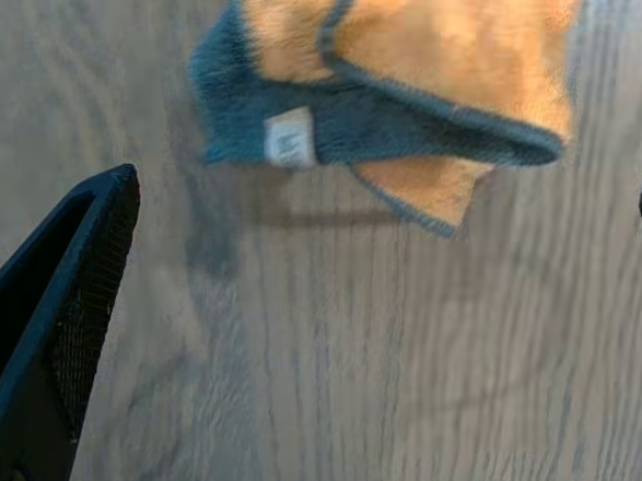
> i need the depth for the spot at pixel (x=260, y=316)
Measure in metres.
0.321
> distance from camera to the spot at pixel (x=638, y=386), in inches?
13.4
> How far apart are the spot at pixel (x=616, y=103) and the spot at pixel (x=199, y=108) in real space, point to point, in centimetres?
16.6
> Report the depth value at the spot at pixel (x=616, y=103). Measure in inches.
10.8
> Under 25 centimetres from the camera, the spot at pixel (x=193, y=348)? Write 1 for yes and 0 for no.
0
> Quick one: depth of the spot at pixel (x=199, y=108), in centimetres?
27.7
